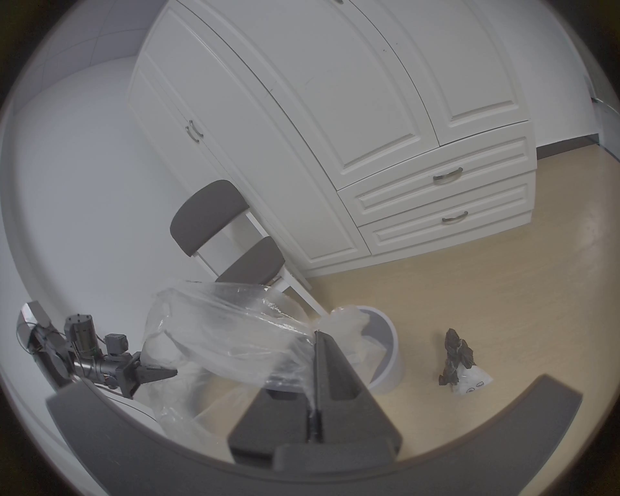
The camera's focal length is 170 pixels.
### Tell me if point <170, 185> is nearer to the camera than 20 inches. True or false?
false

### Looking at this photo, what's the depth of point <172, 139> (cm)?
Relative to the camera, point <172, 139> sits at a depth of 63.8 centimeters.

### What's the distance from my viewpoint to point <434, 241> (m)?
Point <434, 241> sits 0.632 meters from the camera.

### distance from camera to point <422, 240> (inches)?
Measured from the camera, point <422, 240> is 25.3 inches away.

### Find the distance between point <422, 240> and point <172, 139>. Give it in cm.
The real-world distance between point <422, 240> and point <172, 139> is approximately 135.0 centimeters.

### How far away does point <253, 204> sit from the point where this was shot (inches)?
The estimated depth of point <253, 204> from the camera is 31.5 inches.

